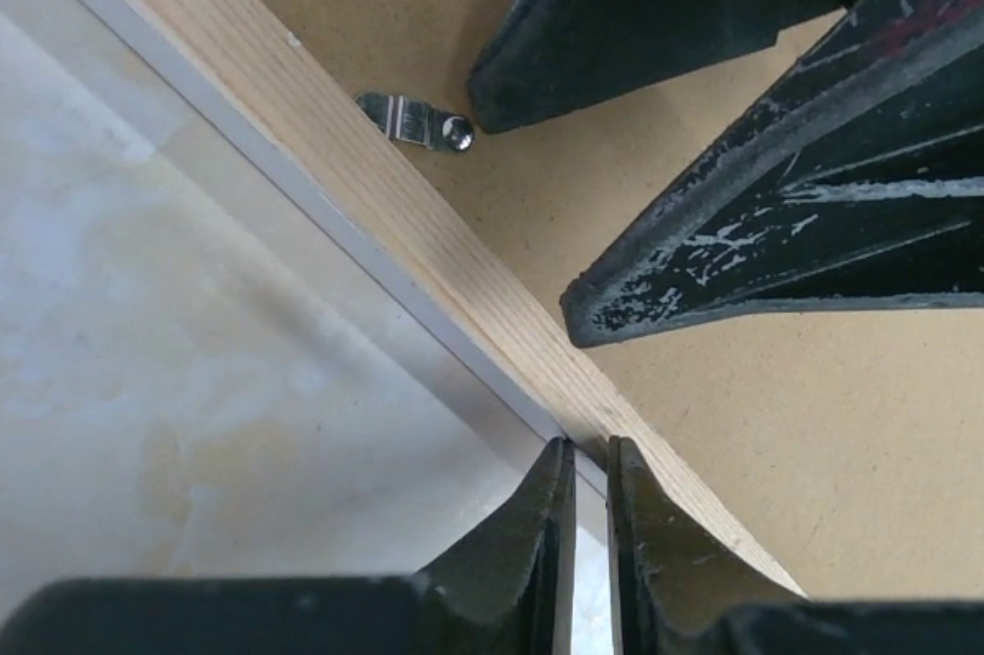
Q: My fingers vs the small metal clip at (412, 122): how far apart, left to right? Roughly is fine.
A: Just about 34 millimetres left.
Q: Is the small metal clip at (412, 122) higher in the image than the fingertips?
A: Yes.
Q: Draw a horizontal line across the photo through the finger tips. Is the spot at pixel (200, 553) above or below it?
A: In the photo, the spot at pixel (200, 553) is below the finger tips.
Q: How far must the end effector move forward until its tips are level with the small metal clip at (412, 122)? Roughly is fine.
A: It's 39 millimetres.
